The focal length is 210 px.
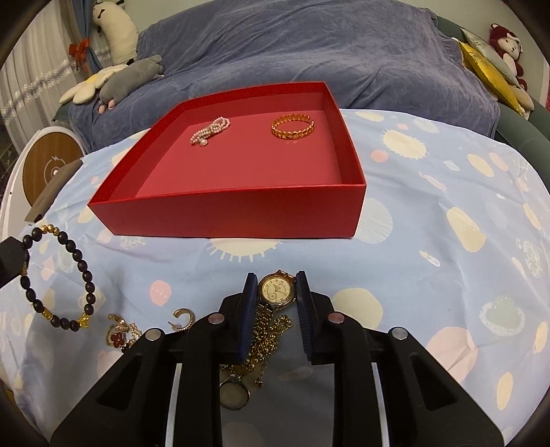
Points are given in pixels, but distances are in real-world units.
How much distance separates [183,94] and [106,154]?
49.7 cm

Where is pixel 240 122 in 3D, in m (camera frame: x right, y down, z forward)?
(-0.052, -0.151, 0.291)

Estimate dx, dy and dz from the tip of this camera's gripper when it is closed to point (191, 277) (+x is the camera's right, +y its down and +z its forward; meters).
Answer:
(-0.061, 0.003, 0.012)

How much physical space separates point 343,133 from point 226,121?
0.657 ft

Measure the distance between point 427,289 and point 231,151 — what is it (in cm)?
24.5

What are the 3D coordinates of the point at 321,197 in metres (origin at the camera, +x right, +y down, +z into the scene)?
(0.026, -0.015, 0.117)

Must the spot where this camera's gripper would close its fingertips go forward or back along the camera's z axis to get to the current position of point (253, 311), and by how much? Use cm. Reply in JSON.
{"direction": "back", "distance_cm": 3.0}

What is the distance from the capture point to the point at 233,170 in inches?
8.63

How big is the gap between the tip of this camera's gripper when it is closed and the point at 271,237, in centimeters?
3.6

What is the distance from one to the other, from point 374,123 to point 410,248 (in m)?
0.214

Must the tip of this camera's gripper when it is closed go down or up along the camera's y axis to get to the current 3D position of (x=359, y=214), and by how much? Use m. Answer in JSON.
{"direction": "up", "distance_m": 0.042}

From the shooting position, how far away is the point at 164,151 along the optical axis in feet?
0.882

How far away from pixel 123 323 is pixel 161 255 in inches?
2.67

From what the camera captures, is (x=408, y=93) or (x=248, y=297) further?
(x=408, y=93)

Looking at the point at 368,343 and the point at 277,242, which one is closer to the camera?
the point at 368,343

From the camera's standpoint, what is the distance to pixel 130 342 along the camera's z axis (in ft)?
0.360

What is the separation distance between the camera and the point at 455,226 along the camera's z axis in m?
0.134

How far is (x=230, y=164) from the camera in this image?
0.226 meters

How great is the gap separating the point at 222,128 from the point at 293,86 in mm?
124

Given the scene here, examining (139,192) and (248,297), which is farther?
(139,192)

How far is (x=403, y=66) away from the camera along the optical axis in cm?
57.2

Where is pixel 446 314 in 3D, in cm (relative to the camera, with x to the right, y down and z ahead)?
(11.8, 6.3, 9.9)

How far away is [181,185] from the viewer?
0.216 metres

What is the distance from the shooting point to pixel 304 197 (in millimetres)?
119

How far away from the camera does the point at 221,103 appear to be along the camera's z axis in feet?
0.961

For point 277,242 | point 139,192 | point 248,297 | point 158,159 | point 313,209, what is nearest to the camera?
point 248,297

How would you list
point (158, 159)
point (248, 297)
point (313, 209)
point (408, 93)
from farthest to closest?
point (408, 93)
point (158, 159)
point (313, 209)
point (248, 297)
